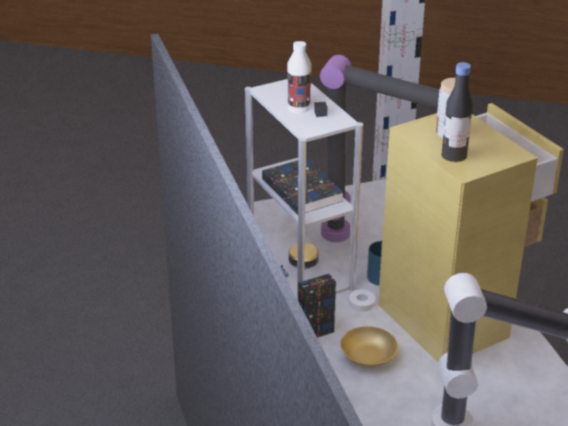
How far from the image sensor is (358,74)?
289.4cm

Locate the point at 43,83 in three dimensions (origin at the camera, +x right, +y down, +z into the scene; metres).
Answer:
(-1.233, -0.661, 5.597)

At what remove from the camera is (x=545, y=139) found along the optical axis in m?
2.619

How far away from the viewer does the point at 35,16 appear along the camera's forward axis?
5.885m

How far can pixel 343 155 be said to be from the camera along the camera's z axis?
9.999 ft

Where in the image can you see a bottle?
(458, 117)

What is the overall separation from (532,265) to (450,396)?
6.395 feet

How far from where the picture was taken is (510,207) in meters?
2.569

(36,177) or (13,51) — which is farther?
(13,51)

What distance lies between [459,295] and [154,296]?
80.39 inches

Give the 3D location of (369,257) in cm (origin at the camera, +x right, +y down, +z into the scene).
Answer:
(23.4, 12.3, 299.2)

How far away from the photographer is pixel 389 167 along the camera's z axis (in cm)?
269.3

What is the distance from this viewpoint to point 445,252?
258.3cm

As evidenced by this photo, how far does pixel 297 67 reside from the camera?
2691 mm

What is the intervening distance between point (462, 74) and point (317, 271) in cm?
85.6

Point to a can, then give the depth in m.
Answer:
(309, 256), 3.056 m

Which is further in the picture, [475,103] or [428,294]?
[475,103]

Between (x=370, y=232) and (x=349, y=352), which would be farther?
(x=370, y=232)

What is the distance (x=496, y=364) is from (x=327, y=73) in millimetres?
871
